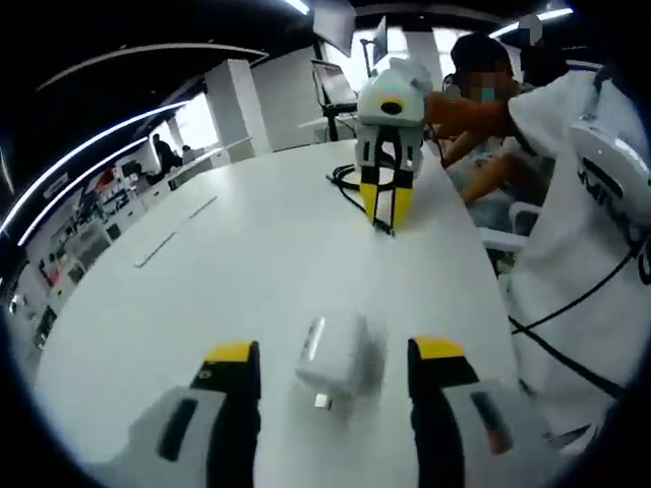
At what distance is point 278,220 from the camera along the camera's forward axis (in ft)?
1.075

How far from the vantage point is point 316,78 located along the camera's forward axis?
787 millimetres

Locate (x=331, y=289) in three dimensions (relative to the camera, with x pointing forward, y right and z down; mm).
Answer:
(195, 1, 42)

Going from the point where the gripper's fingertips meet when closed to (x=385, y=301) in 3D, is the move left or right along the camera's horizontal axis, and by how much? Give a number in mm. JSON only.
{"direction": "right", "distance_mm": 49}

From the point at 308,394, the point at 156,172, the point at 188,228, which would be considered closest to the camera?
the point at 308,394

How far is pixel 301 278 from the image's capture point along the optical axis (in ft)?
0.702

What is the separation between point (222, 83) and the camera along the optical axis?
10.249 ft

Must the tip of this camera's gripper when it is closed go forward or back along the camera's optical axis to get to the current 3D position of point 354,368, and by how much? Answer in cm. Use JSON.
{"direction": "back", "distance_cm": 2.0}

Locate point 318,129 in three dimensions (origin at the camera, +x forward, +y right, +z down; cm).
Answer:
(216.4, -12.4, -128.0)

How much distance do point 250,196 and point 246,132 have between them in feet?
13.983

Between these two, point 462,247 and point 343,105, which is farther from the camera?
point 343,105

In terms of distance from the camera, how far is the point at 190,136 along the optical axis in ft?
13.967

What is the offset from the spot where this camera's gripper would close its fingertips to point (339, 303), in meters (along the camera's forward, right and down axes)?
(0.055, 0.011, 0.001)

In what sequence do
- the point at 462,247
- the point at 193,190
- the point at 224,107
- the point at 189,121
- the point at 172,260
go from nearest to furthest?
the point at 462,247
the point at 172,260
the point at 193,190
the point at 224,107
the point at 189,121

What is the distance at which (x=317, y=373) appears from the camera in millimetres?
100

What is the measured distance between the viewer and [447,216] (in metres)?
0.247

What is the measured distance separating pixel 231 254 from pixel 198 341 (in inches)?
5.36

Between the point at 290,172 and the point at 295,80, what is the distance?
16.386ft

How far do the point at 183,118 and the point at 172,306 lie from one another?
623.7 centimetres

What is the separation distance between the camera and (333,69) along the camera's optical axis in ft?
2.641

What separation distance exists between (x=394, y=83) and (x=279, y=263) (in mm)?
237

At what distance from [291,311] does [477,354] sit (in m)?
0.157

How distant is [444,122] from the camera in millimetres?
267

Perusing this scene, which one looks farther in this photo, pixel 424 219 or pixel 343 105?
pixel 343 105

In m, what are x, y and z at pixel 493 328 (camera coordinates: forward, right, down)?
(0.119, 0.126, 0.066)

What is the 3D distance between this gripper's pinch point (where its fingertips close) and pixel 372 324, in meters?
0.049

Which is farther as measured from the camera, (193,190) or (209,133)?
(209,133)
